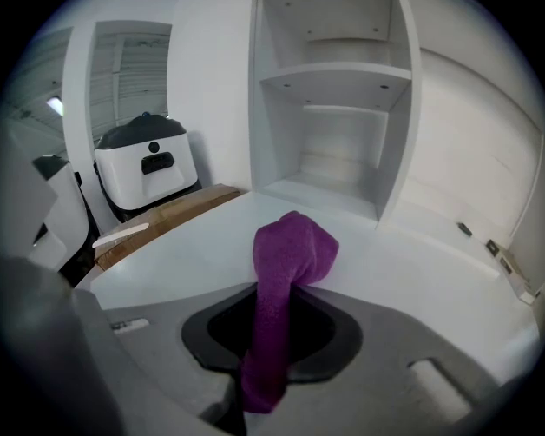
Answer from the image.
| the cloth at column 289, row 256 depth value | 101 mm |
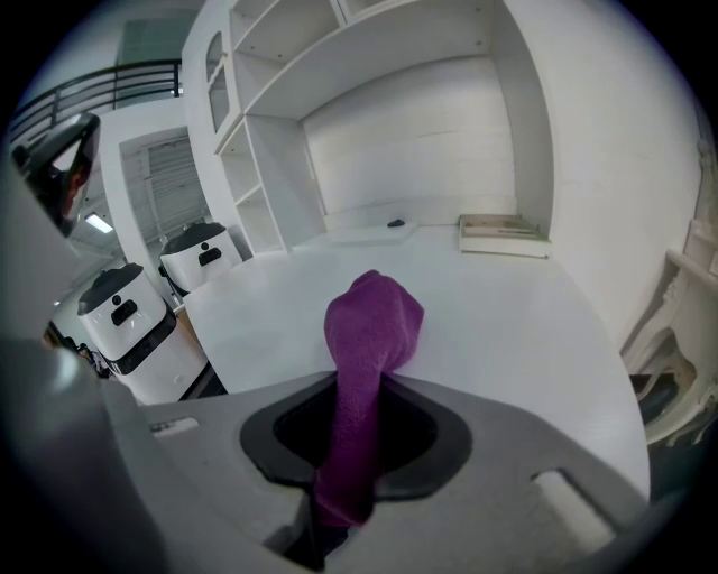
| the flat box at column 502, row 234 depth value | 235 mm |
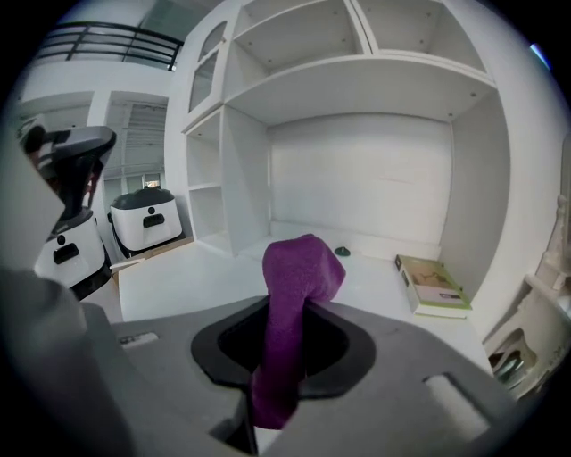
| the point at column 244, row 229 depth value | 469 mm |
